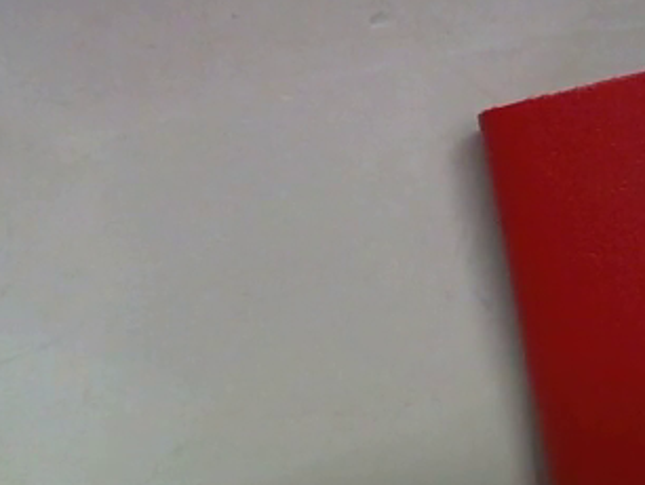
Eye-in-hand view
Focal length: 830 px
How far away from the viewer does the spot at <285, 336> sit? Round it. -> 10cm
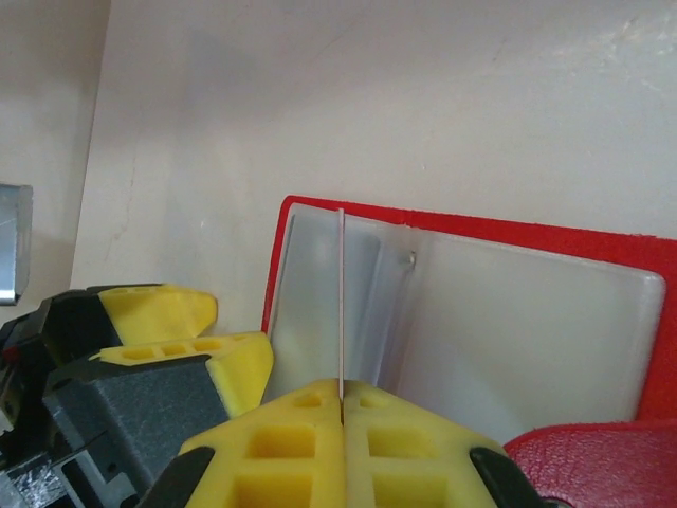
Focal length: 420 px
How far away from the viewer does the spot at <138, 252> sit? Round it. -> 35cm
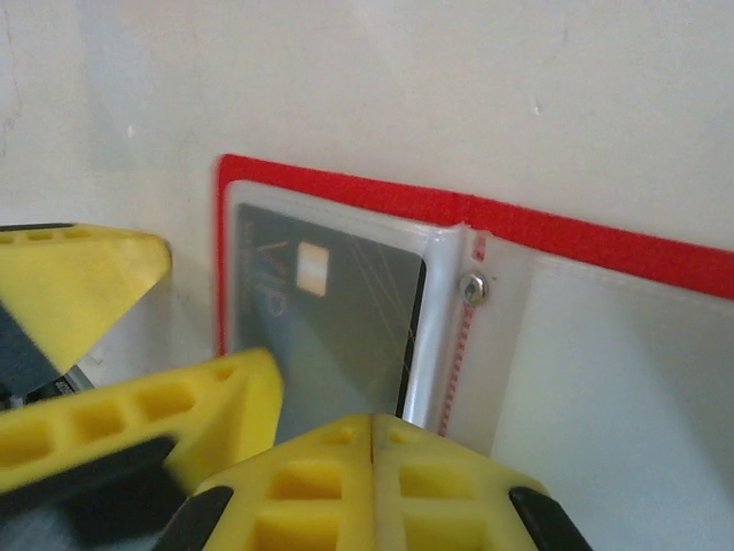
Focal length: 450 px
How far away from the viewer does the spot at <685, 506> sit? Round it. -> 7cm
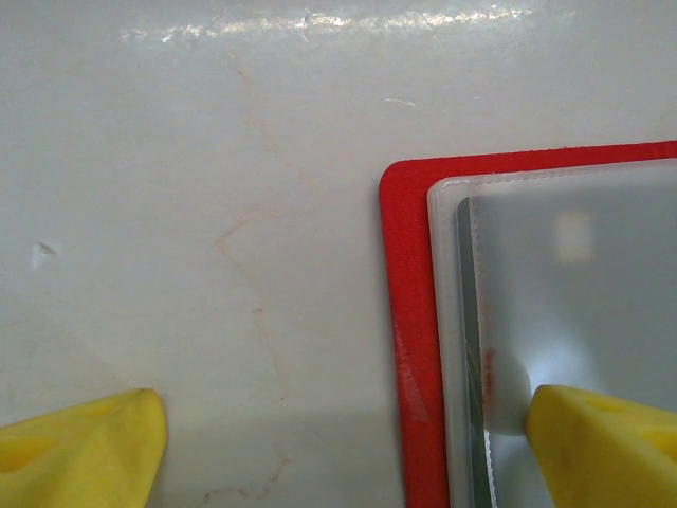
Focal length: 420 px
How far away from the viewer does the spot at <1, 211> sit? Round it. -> 9cm
